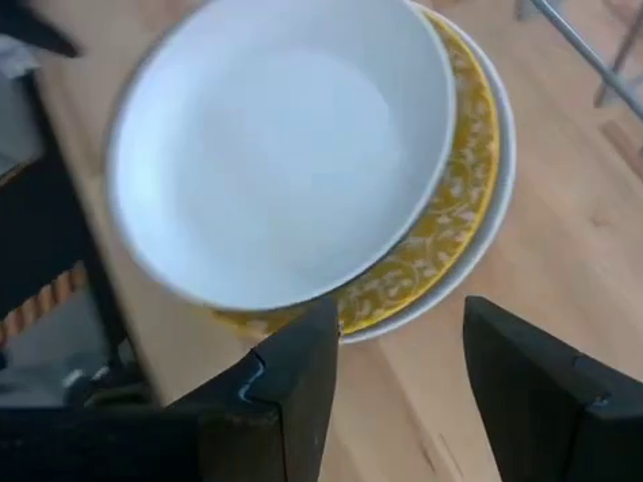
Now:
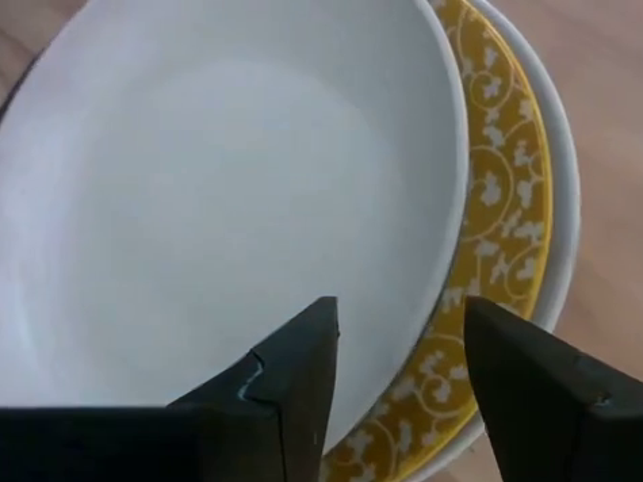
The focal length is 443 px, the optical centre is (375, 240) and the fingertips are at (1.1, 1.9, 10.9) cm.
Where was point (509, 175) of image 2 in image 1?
[468, 181]
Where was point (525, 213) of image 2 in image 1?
[470, 206]
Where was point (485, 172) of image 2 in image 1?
[457, 175]
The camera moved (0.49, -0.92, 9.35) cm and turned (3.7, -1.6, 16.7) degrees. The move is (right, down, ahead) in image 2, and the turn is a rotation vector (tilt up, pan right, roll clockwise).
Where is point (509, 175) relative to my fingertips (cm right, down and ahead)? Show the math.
Same point in image 1: (468, 181)
Lens distortion: small
With the camera's turn undone = (468, 181) rotated by (-3.7, 1.6, -16.7) degrees = (463, 183)
Disparity in x = 463 - 509 = -46 px
Pixels from centre = 463 - 375 = 88 px
Depth = (focal length * move right - pixels from centre * move ahead) / disparity = (443 * 0.49 - 88 * 9.35) / (-46) = (217.07 - 822.8) / (-46) = -605.73 / (-46) = 13.2 cm
Right of the camera = (x - centre x) * depth / focal length = (509 - 375) * 13.2 / 443 = 4.0 cm
Down from the camera = (y - centre y) * depth / focal length = (175 - 240) * 13.2 / 443 = -1.9 cm
From the fingertips = (right, down, depth) - fingertips = (4.0, -1.9, 13.2) - (1.1, 1.9, 10.9) = (2.9, -3.8, 2.3) cm
Between the fingers? no
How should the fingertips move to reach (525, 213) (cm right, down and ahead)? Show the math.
Same point in image 1: (470, 206)
Lens distortion: small
With the camera's turn undone = (470, 206) rotated by (-3.7, 1.6, -16.7) degrees = (473, 206)
Disparity in x = 473 - 525 = -52 px
Pixels from centre = 473 - 375 = 98 px
Depth = (focal length * move right - pixels from centre * move ahead) / disparity = (443 * 0.49 - 98 * 9.35) / (-52) = (217.07 - 916.3) / (-52) = -699.23 / (-52) = 13.4 cm
Right of the camera = (x - centre x) * depth / focal length = (525 - 375) * 13.4 / 443 = 4.5 cm
Down from the camera = (y - centre y) * depth / focal length = (213 - 240) * 13.4 / 443 = -0.8 cm
From the fingertips = (right, down, depth) - fingertips = (4.5, -0.8, 13.4) - (1.1, 1.9, 10.9) = (3.4, -2.7, 2.5) cm
Between the fingers? no
